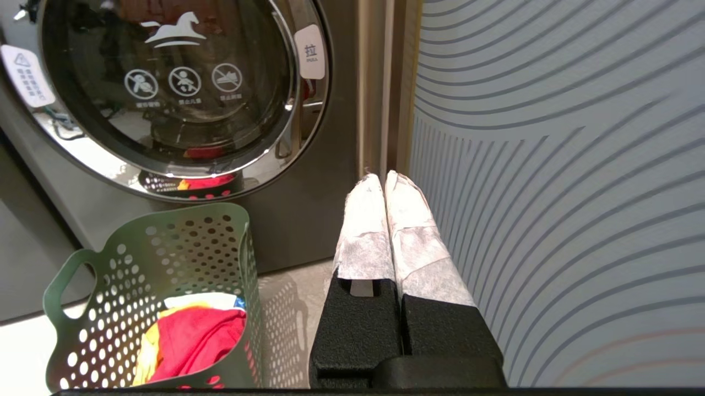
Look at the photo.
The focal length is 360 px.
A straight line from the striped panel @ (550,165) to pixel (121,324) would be 76.4 cm long.
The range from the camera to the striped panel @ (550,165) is 21.9 cm.
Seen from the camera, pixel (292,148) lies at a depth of 76.3 cm.
